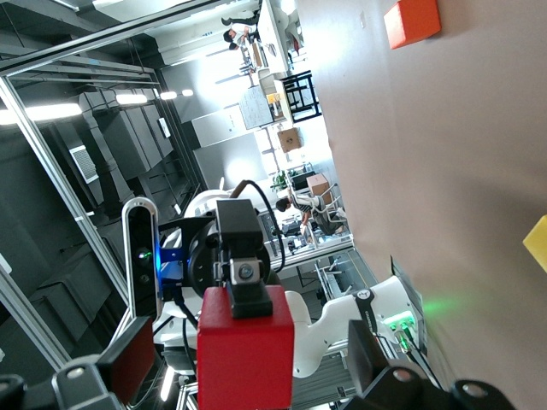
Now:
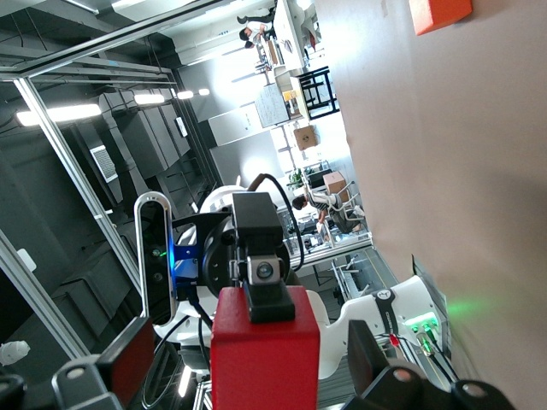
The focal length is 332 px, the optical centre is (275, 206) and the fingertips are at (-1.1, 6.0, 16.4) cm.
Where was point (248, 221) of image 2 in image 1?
[231, 227]
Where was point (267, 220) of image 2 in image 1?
[248, 226]
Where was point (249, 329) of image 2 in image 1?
[232, 324]
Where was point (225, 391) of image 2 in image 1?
[210, 380]
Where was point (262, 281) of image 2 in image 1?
[244, 281]
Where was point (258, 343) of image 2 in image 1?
[240, 336]
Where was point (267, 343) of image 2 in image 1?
[250, 334]
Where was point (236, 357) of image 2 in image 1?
[219, 349]
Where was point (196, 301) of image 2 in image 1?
[181, 302]
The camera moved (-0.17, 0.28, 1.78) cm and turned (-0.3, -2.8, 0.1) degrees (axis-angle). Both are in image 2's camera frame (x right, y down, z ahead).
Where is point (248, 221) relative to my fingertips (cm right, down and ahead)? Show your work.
Same point in image 1: (231, 227)
Lens distortion: small
Corrected for the turn = (231, 227) rotated by (0.3, 2.8, -0.1) degrees = (247, 225)
Disparity in y = 225 − 221 = 4 px, too small to triangulate
Depth ≈ 19.3 cm
Right of the camera = (x − centre x) × depth / focal length = (248 − 275) × 19.3 / 332 = -1.6 cm
Down from the camera = (y − centre y) × depth / focal length = (221 − 206) × 19.3 / 332 = 0.9 cm
From the fingertips = (right, down, depth) − fingertips = (-1.6, 0.9, 19.3) − (-1.1, 6.0, 16.4) = (-0.5, -5.1, 2.9) cm
Is that point where the fingertips would close? no
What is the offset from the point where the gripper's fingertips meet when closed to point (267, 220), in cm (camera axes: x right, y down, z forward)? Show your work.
Same point in image 1: (248, 226)
Lens distortion: small
Corrected for the turn = (248, 226) rotated by (0.3, 2.8, -0.1) degrees = (264, 224)
Disparity in y = 224 − 220 = 4 px, too small to triangulate
Depth ≈ 19.6 cm
Right of the camera = (x − centre x) × depth / focal length = (267 − 275) × 19.6 / 332 = -0.5 cm
Down from the camera = (y − centre y) × depth / focal length = (220 − 206) × 19.6 / 332 = 0.8 cm
From the fingertips = (right, down, depth) − fingertips = (-0.5, 0.8, 19.6) − (-1.1, 6.0, 16.4) = (0.6, -5.2, 3.2) cm
Is that point where the fingertips would close? no
